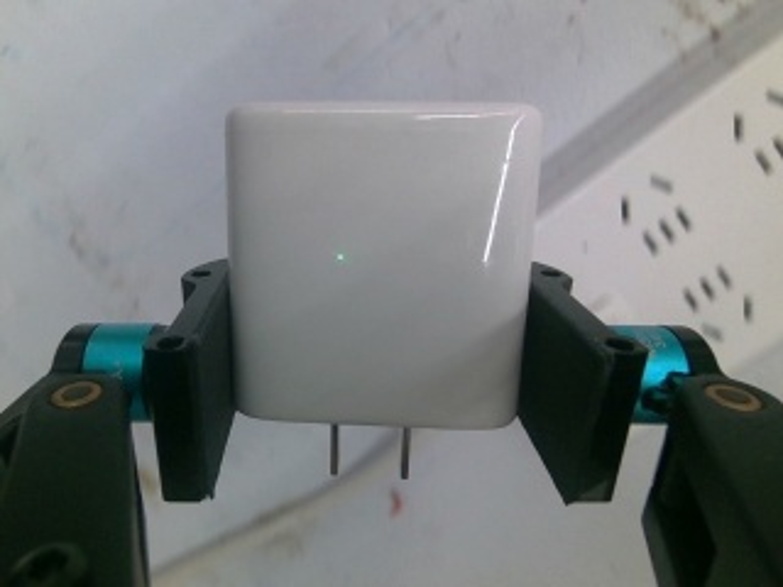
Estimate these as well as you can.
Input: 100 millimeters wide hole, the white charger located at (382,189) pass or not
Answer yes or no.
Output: yes
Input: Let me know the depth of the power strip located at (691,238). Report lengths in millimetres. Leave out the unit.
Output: 176
